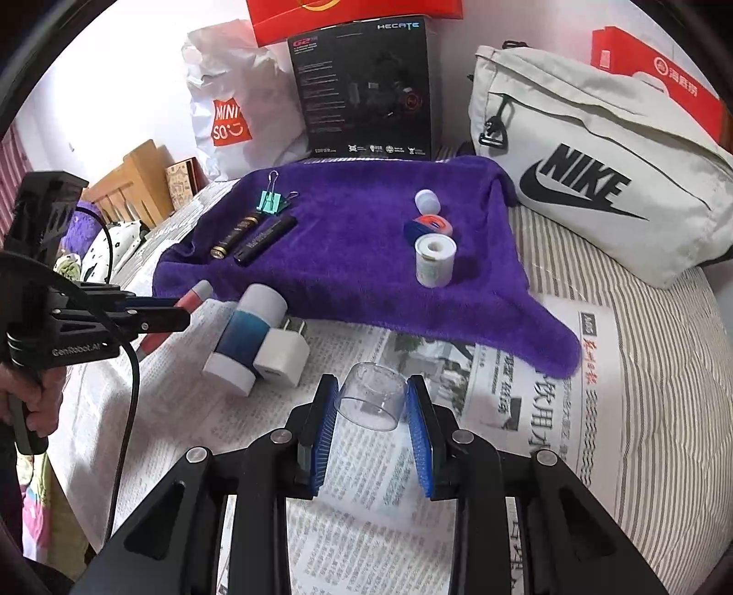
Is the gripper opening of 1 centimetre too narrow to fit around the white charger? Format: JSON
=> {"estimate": true}
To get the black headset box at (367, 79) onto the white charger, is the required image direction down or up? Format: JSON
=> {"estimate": "down"}
